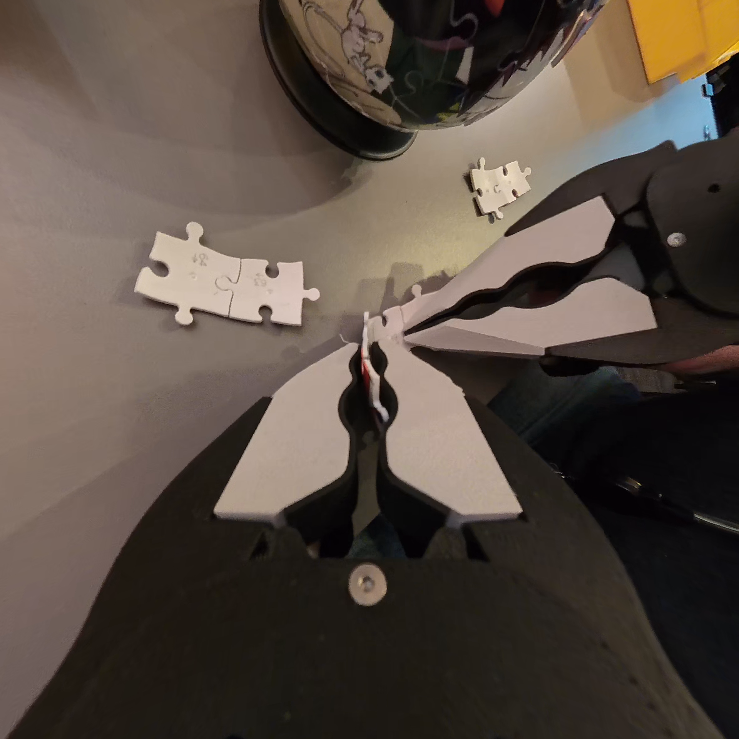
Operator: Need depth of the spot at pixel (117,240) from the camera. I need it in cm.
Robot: Approx. 11.0 centimetres
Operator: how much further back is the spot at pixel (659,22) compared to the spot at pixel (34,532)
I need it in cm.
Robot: Approx. 26.8 centimetres
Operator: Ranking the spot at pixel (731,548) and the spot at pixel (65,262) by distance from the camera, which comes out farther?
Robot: The spot at pixel (731,548)
